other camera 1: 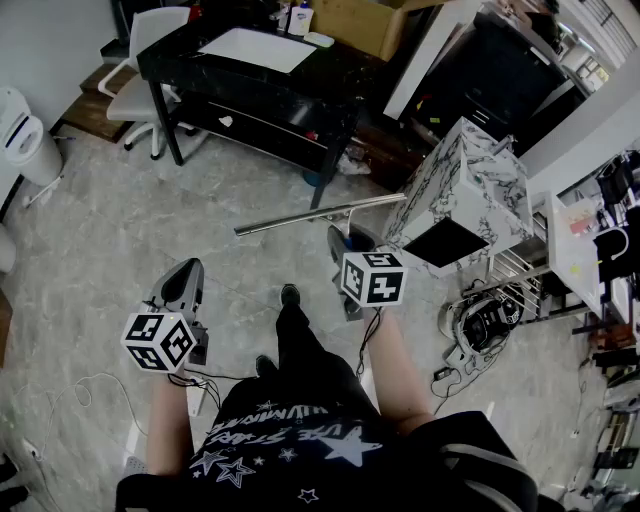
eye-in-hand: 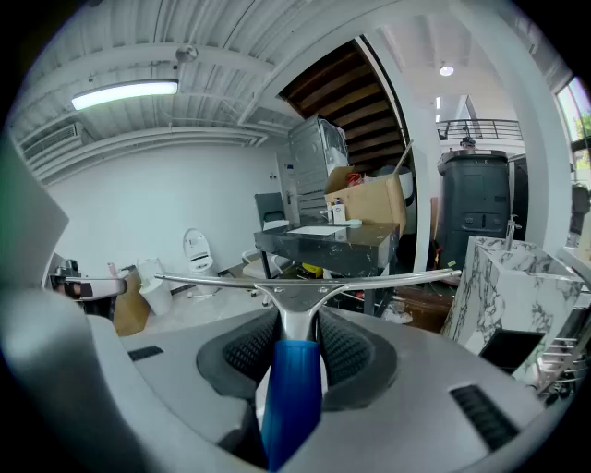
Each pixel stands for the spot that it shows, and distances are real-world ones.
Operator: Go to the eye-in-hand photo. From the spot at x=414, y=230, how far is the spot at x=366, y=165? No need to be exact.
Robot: 178 cm
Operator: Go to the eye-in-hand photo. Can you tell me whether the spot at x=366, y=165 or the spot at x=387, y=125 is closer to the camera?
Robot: the spot at x=387, y=125
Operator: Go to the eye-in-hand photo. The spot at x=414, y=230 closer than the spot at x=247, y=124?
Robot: yes
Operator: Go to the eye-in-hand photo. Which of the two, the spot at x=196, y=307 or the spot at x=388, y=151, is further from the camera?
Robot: the spot at x=388, y=151
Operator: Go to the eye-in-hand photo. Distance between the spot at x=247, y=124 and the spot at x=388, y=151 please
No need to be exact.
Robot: 266 cm
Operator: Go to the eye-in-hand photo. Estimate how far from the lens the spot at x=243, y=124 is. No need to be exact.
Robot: 203 cm
